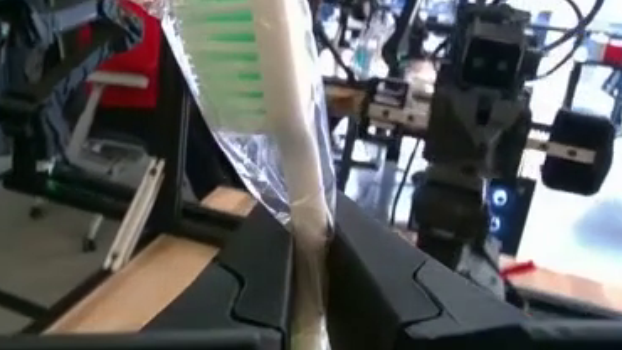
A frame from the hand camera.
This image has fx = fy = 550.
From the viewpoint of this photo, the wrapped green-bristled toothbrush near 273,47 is 91 mm away.
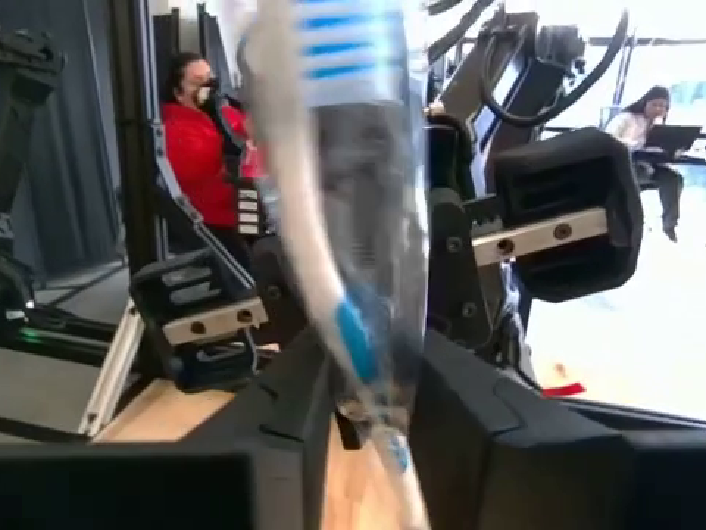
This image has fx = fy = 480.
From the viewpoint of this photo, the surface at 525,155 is 171 mm away.
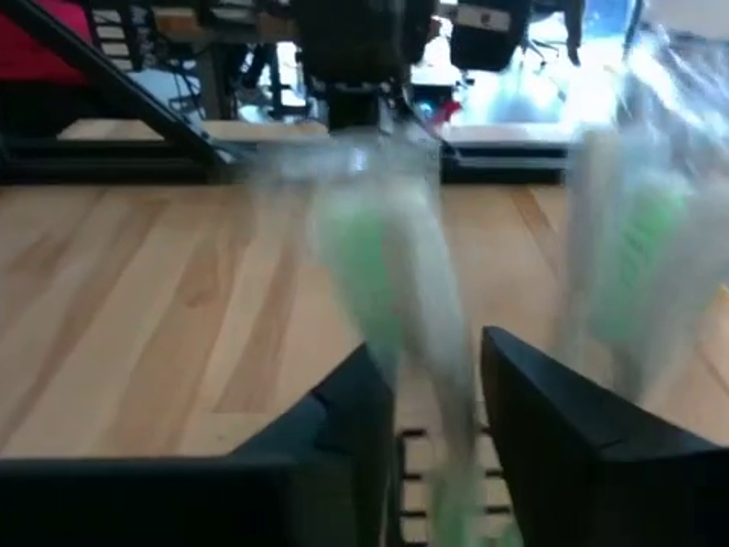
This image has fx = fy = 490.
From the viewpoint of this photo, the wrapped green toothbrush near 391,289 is 92 mm away.
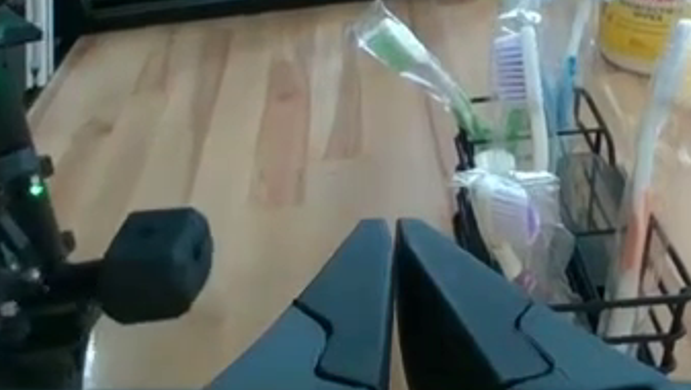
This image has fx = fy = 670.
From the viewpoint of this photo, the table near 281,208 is 474 mm away.
